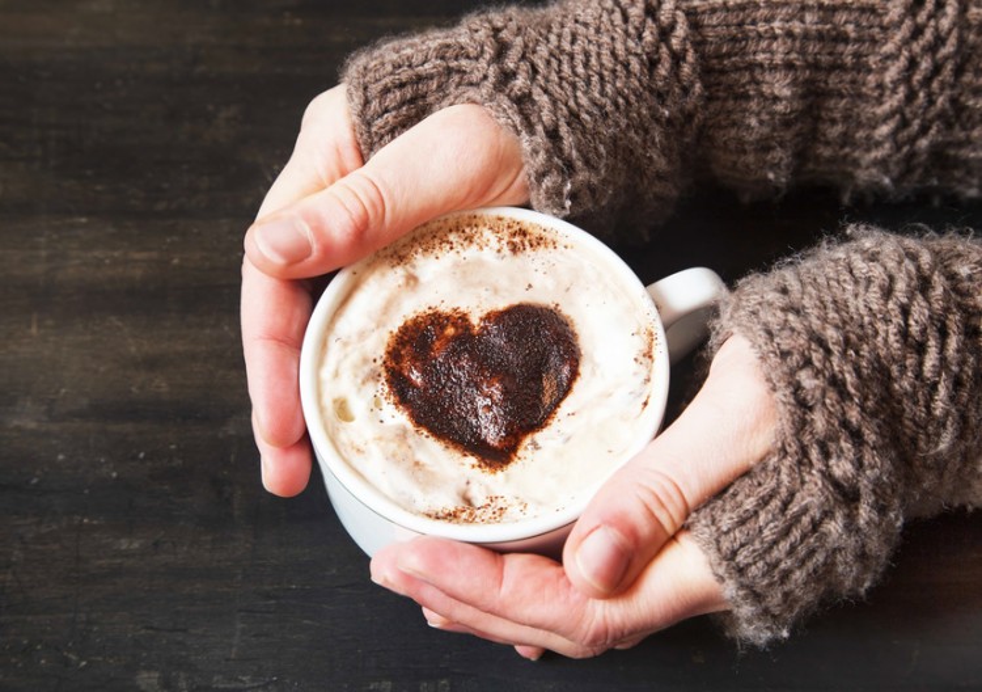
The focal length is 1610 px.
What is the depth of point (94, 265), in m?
0.540
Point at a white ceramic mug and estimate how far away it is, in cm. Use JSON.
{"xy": [528, 534], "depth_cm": 42.2}
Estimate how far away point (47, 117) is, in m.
0.567
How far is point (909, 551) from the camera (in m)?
0.489
